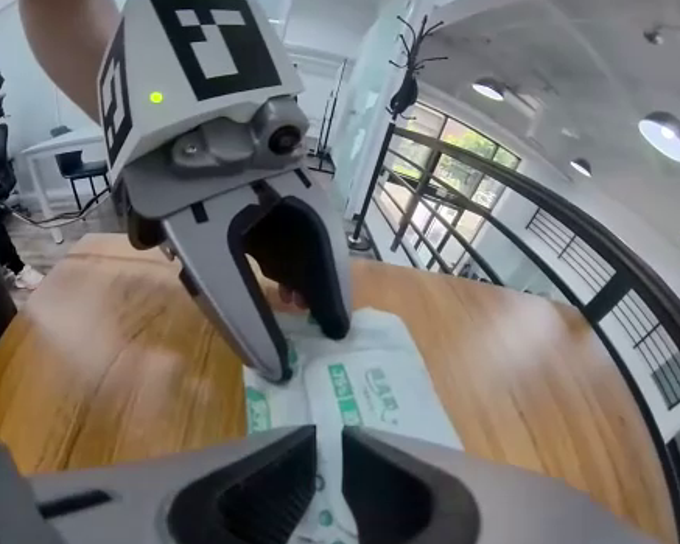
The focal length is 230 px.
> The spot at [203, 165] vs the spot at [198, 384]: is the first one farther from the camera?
no
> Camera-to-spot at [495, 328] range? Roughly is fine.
Roughly 28 centimetres.
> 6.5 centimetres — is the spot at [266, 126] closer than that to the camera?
no
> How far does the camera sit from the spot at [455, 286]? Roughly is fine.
Looks like 33 centimetres.
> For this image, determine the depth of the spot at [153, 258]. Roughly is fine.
It's roughly 22 centimetres from the lens.
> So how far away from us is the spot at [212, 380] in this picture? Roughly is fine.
I'd say 14 centimetres.
